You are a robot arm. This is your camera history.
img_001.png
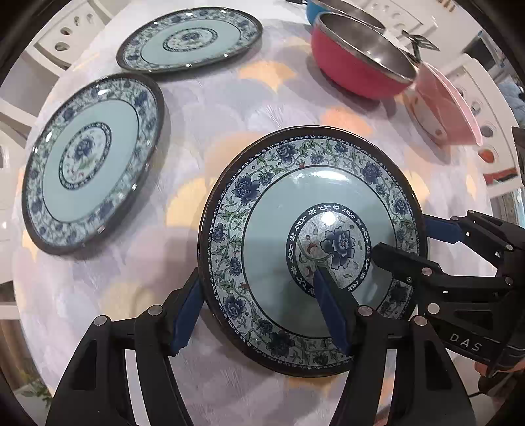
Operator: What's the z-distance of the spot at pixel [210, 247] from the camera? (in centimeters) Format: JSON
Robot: {"answer_cm": 11.9}
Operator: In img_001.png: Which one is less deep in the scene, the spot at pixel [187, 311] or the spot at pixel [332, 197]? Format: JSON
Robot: {"answer": "spot at pixel [187, 311]"}
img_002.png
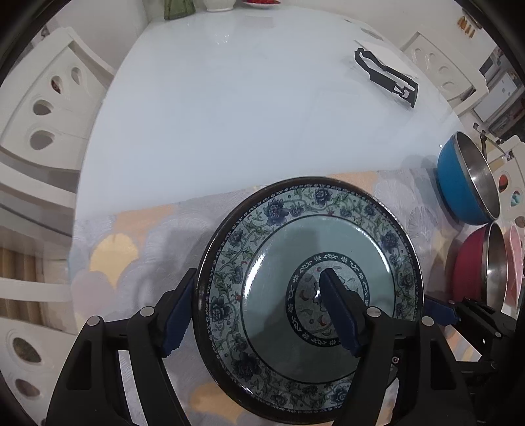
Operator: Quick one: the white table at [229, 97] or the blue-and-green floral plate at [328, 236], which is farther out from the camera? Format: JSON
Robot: {"answer": "white table"}
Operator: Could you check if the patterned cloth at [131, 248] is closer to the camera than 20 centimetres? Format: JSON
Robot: {"answer": true}
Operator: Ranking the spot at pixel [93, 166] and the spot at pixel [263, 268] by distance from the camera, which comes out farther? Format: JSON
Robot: {"answer": "spot at pixel [93, 166]"}
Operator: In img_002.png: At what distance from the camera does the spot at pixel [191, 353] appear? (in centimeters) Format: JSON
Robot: {"answer_cm": 11.7}
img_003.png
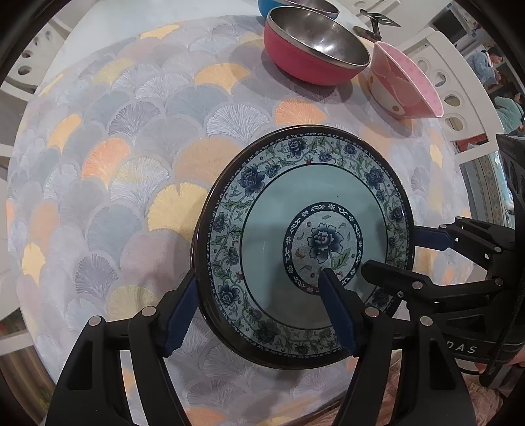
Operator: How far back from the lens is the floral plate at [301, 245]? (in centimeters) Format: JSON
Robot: {"answer_cm": 13.4}
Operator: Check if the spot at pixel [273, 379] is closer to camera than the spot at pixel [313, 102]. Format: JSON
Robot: {"answer": true}
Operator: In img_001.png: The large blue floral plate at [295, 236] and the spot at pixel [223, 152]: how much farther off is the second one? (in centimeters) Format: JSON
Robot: {"answer_cm": 2.1}
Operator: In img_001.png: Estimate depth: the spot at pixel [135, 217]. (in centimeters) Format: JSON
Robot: {"answer_cm": 13.4}
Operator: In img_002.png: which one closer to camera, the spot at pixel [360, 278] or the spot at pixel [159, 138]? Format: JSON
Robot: {"answer": "spot at pixel [360, 278]"}
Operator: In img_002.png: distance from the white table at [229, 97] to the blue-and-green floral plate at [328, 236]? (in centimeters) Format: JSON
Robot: {"answer_cm": 18.0}
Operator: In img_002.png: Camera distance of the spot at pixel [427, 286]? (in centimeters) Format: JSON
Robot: {"answer_cm": 14.4}
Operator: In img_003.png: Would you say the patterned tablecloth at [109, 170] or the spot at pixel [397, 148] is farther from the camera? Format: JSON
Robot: {"answer": "spot at pixel [397, 148]"}
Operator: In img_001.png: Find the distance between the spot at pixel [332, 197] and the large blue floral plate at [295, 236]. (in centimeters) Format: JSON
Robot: {"answer_cm": 4.0}
